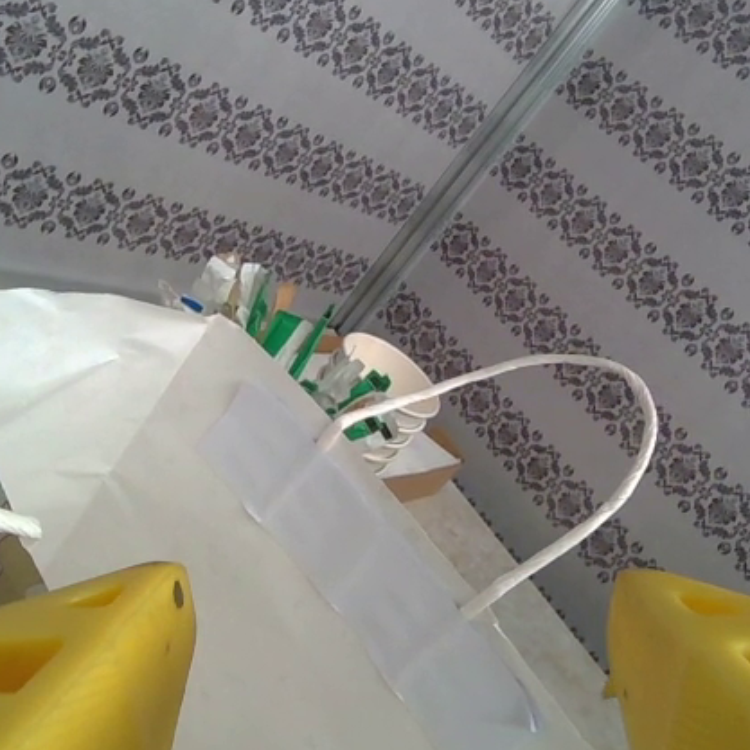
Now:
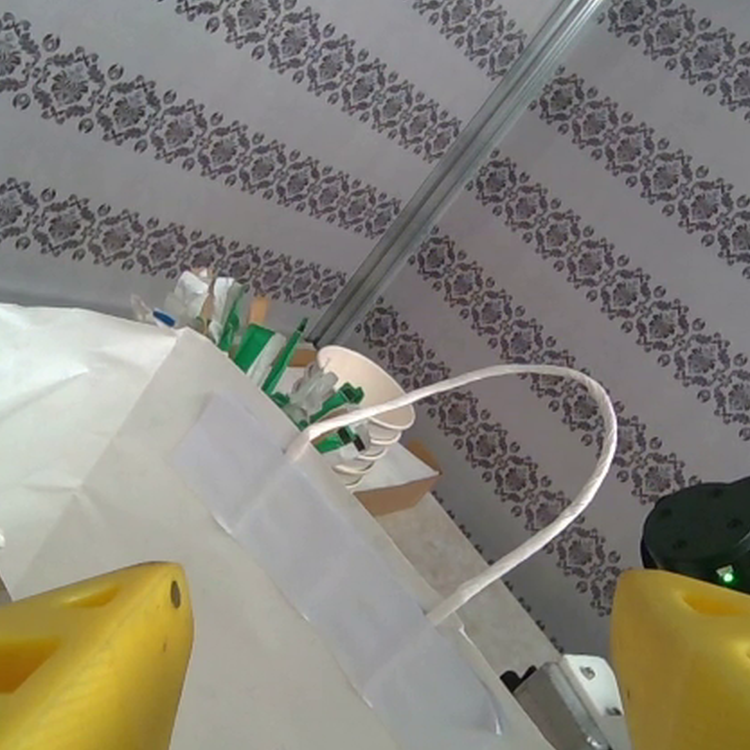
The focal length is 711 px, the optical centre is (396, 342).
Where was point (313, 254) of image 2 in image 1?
[336, 240]
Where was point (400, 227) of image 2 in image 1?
[423, 213]
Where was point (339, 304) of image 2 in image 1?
[360, 290]
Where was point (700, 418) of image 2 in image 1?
[727, 409]
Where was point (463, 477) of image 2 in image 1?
[484, 465]
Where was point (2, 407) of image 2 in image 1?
[34, 393]
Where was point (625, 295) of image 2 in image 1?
[651, 284]
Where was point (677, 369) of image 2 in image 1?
[704, 359]
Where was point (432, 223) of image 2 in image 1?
[456, 209]
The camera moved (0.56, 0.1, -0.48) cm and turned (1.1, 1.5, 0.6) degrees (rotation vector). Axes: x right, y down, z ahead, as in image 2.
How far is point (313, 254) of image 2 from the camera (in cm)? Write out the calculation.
Match in image 1: (336, 240)
Lens distortion: small
With the camera's turn undone = (336, 240) rotated by (-1.1, -1.5, -0.6) degrees = (316, 254)
Disparity in x = 316 - 313 = 3 px, too small to triangulate
Estimated depth ≈ 95.8 cm
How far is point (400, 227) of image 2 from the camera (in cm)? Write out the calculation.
Match in image 1: (423, 213)
Lens distortion: small
With the camera's turn undone = (423, 213) rotated by (-1.1, -1.5, -0.6) degrees = (403, 227)
Disparity in x = 403 - 400 = 3 px, too small to triangulate
Estimated depth ≈ 101.8 cm
